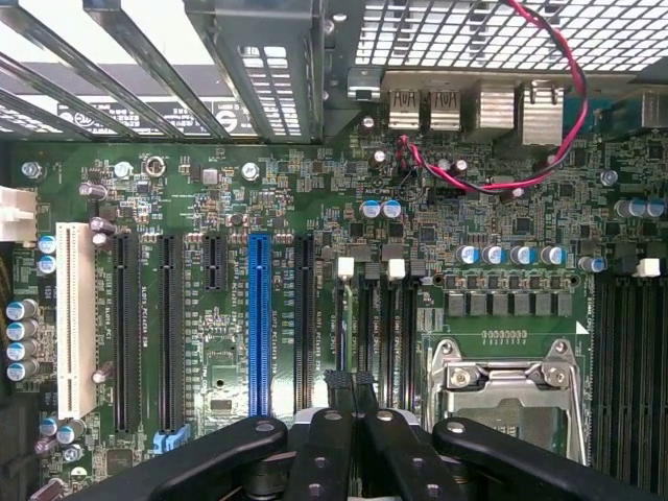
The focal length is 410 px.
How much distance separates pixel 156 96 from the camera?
0.439 feet

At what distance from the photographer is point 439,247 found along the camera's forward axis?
0.20 meters

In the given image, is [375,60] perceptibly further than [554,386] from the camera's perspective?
No

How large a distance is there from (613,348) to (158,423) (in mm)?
221

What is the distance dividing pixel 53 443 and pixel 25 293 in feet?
0.23

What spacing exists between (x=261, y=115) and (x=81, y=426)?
16.6cm

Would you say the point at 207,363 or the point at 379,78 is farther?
the point at 207,363

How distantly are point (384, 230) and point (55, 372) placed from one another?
0.549 feet

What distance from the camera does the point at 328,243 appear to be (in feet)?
0.63

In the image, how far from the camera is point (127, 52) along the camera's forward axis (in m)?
0.10

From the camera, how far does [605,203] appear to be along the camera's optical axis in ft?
0.65

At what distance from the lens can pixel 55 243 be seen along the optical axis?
0.592 feet

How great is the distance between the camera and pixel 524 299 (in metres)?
0.19

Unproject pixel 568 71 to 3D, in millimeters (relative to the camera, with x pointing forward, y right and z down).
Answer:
(158, 91, -71)

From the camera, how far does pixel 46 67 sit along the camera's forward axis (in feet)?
0.37

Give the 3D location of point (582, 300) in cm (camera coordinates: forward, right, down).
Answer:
(19.8, 12.1, 2.2)

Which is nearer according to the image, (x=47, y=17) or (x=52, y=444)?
(x=47, y=17)
